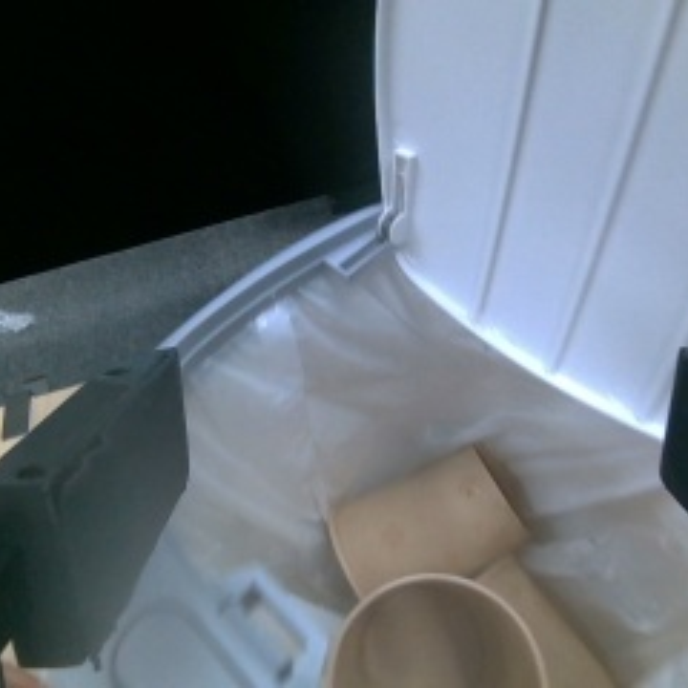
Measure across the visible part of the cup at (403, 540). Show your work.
True size ≈ 8.2 cm
Opposite edges: (345, 567), (502, 496)
Size in pixels = √((502 − 345)² + (567 − 496)²) = 172 px
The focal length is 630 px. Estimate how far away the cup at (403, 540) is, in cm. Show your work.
Depth = focal length × true size ÷ size in pixels = 630 × 8.2 ÷ 172 = 30.0 cm
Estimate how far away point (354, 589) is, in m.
0.292
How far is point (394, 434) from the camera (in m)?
0.308
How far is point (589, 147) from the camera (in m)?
0.167
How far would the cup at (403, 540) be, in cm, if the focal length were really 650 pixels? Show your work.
Depth = focal length × true size ÷ size in pixels = 650 × 8.2 ÷ 172 = 31.0 cm
